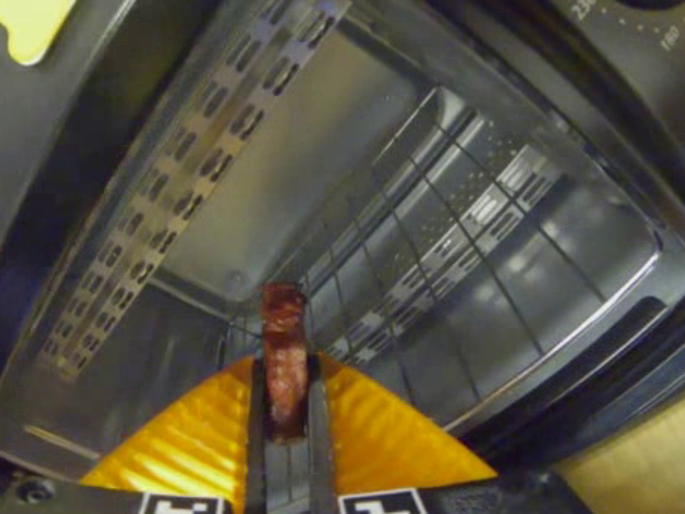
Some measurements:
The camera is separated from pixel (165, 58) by 6.9 centimeters.
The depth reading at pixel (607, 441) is 14.1 centimeters.
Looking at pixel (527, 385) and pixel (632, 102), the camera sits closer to pixel (632, 102).
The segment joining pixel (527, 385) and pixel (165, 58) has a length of 14.8 centimeters.
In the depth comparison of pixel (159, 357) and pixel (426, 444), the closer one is pixel (426, 444).
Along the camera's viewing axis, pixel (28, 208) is 8.0 centimeters out.
